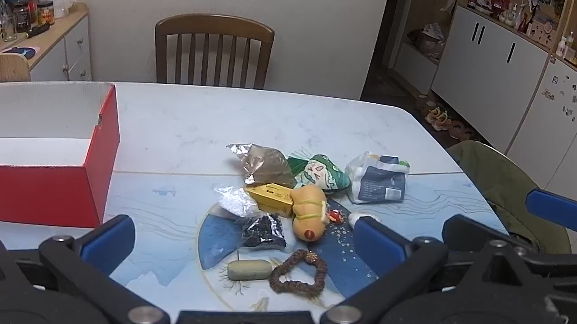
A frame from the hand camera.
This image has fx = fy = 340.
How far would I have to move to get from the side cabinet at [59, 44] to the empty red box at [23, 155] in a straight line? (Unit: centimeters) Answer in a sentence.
Going straight from the side cabinet at [59, 44] to the empty red box at [23, 155] covers 57.5 centimeters.
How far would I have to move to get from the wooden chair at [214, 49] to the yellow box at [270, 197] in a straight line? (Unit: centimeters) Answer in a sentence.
Going straight from the wooden chair at [214, 49] to the yellow box at [270, 197] covers 97.9 centimeters.
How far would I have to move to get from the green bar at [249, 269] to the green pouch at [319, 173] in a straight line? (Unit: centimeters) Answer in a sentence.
Going straight from the green bar at [249, 269] to the green pouch at [319, 173] covers 20.1 centimeters.
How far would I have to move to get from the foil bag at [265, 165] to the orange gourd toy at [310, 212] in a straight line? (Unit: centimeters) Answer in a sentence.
Going straight from the foil bag at [265, 165] to the orange gourd toy at [310, 212] covers 10.6 centimeters.
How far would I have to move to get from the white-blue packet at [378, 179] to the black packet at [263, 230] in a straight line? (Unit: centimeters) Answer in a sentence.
Going straight from the white-blue packet at [378, 179] to the black packet at [263, 230] covers 21.7 centimeters.
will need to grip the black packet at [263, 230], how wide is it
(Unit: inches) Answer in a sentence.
To grasp the black packet at [263, 230], the gripper must open about 2.1 inches.
